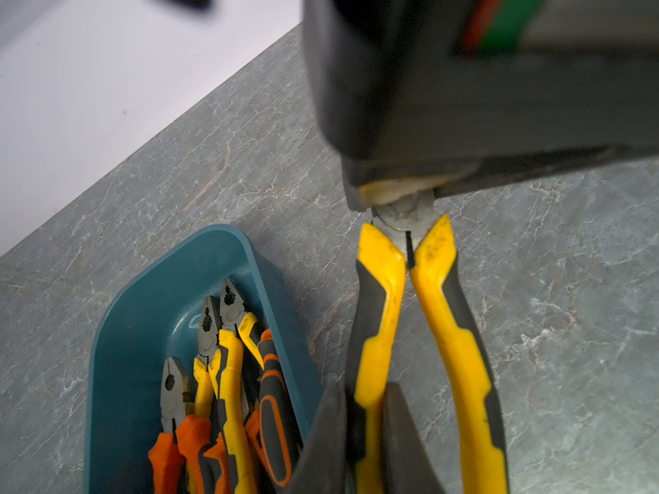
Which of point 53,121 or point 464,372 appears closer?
point 464,372

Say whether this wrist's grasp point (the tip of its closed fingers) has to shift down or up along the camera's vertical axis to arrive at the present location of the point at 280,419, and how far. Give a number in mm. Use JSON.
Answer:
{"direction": "down", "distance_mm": 47}

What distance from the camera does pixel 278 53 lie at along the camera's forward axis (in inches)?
17.12

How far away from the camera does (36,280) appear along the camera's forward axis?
0.478 meters

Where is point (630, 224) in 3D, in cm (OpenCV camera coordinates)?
(20.9, -1.5, 17.3)

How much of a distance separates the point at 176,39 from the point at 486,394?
545mm

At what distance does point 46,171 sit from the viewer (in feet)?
1.628

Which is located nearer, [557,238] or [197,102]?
[557,238]

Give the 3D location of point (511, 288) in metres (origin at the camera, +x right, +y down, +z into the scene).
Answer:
(0.133, 0.028, 0.191)

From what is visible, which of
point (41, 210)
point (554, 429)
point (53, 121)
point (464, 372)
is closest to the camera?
point (464, 372)

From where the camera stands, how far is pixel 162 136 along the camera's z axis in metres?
0.486

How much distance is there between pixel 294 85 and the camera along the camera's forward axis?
38.8 cm

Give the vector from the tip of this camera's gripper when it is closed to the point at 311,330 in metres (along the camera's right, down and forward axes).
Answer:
(-0.024, 0.019, 0.153)

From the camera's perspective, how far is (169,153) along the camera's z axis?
0.455m

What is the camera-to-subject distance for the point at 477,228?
216 mm

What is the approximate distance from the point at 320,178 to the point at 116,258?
31.1 cm

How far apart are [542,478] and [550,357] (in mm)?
65

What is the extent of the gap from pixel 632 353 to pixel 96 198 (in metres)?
0.676

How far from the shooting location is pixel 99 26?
39.5 cm

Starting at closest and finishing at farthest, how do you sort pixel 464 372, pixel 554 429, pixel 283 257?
pixel 464 372
pixel 554 429
pixel 283 257

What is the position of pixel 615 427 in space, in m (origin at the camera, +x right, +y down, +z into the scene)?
(0.164, 0.097, 0.145)

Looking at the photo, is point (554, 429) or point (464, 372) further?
point (554, 429)

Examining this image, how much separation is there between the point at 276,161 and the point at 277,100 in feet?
0.339

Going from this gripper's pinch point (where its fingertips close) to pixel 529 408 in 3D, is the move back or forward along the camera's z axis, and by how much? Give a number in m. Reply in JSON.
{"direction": "forward", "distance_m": 0.069}

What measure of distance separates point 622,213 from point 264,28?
0.503 metres

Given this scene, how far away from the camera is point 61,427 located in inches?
13.24

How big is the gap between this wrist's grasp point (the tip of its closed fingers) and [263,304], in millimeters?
115
